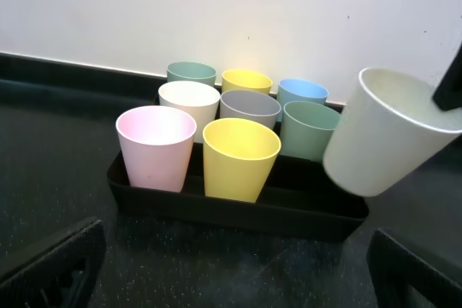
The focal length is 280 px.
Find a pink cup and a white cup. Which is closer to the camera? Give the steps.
Pink cup: pixel (155, 127), depth ≈ 30.0 cm
White cup: pixel (394, 129), depth ≈ 17.5 cm
Compare the depths: 17.5 < 30.0
Closer: white cup
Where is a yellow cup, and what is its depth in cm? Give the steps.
Location: (242, 145)
Edges: (233, 198), (244, 119)
Apparent span = sqrt((244 - 233)^2 + (198 - 119)^2) = 80 px
Actual span ≈ 8.3 cm
Distance = focal length * actual span / apparent span = 280 * 8.3 / 80 = 29.1 cm
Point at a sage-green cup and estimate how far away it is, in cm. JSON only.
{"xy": [301, 111], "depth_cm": 36.9}
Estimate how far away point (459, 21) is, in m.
0.41
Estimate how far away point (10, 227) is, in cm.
25.4
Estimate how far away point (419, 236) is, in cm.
31.2
